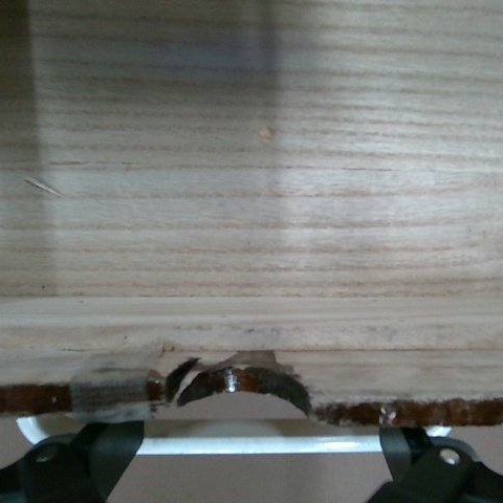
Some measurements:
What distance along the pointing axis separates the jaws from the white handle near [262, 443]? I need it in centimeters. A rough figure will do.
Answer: approx. 3 cm
